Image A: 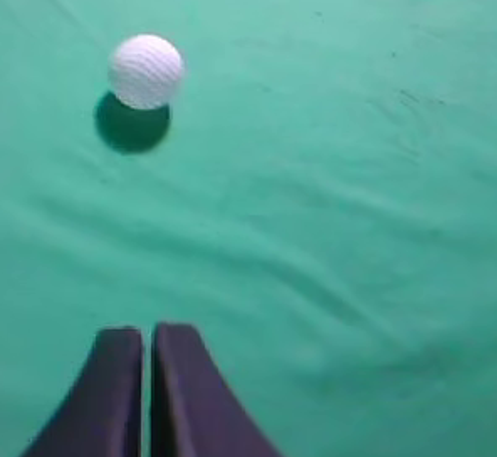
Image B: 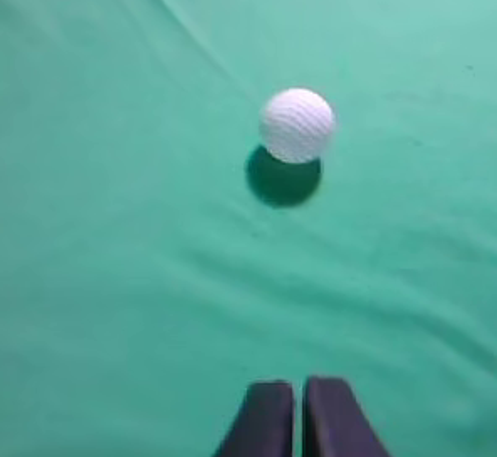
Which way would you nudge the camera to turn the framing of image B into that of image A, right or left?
right
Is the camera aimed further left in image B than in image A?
yes
